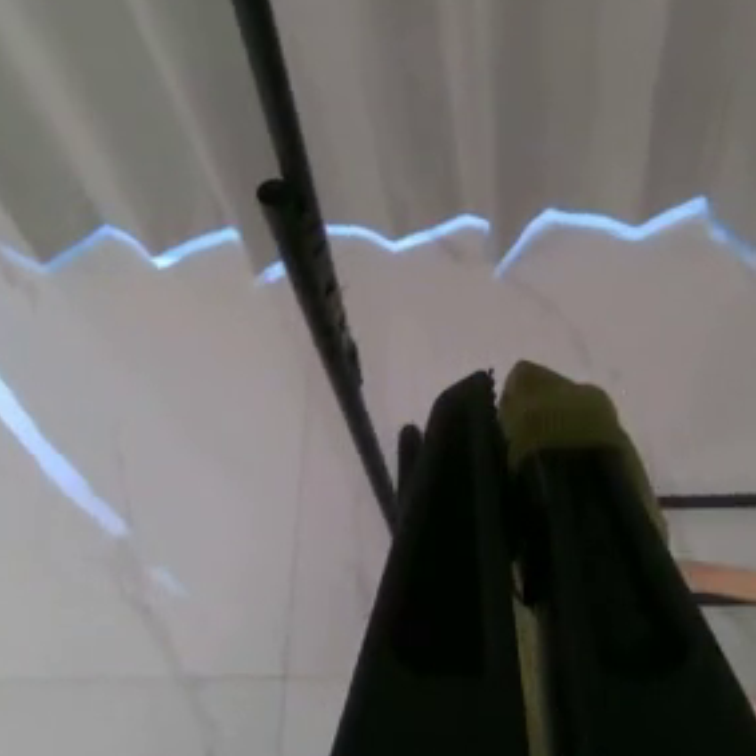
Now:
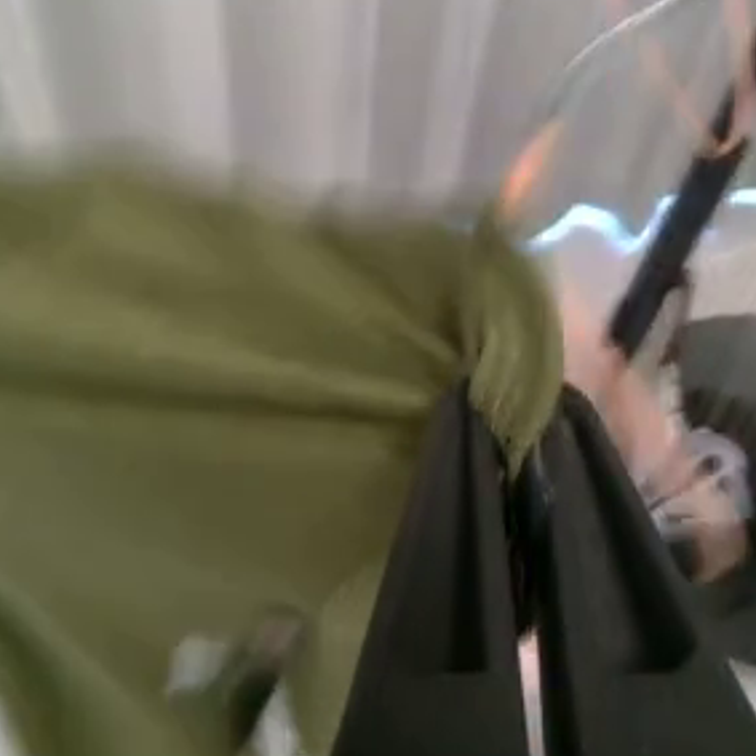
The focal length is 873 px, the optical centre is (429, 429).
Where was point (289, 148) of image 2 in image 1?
[715, 102]
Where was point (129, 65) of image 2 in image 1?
[568, 8]
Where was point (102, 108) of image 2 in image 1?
[533, 51]
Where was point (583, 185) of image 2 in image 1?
out of view
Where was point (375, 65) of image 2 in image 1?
out of view
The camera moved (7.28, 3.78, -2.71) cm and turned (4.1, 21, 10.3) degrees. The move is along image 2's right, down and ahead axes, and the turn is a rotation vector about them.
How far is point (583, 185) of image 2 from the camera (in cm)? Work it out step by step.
In image 1: out of view, so can't triangulate
Estimated depth ≈ 166.1 cm
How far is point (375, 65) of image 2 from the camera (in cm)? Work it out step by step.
In image 1: out of view, so can't triangulate
Estimated depth ≈ 125.0 cm
